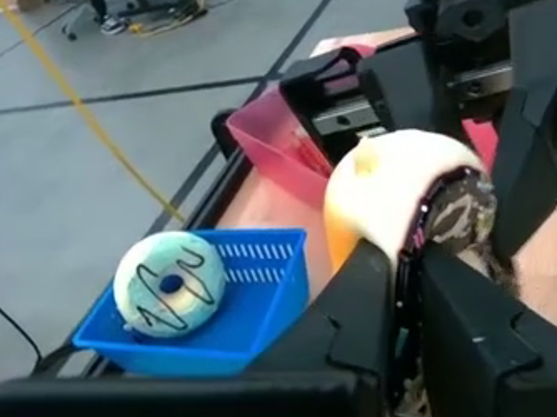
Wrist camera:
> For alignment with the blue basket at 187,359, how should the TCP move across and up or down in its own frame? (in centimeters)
11.5 left, then 18.6 down
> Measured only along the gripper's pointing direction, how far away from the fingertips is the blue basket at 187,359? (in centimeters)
19.1
